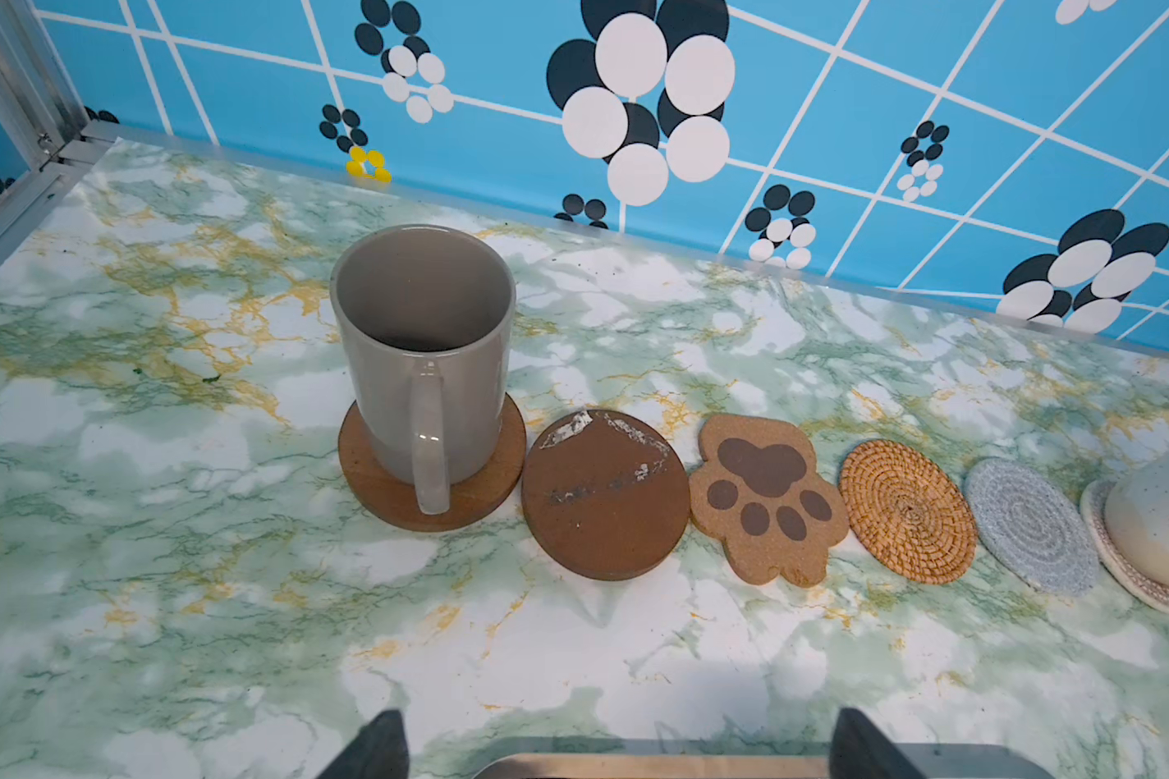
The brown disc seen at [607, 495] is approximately 0.11 m in width.
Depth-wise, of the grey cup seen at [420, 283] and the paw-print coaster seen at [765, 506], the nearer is the grey cup.
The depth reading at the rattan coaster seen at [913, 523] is 0.40 m.
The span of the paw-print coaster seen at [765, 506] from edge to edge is 0.11 m.
